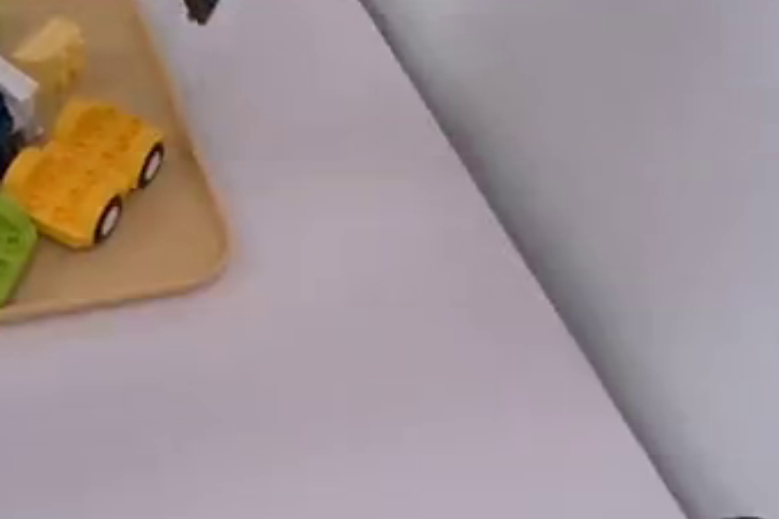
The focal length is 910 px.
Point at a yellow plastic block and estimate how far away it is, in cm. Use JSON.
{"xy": [54, 56], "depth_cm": 53.5}
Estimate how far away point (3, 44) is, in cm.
57.2
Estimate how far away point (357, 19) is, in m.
0.674
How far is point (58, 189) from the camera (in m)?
0.478
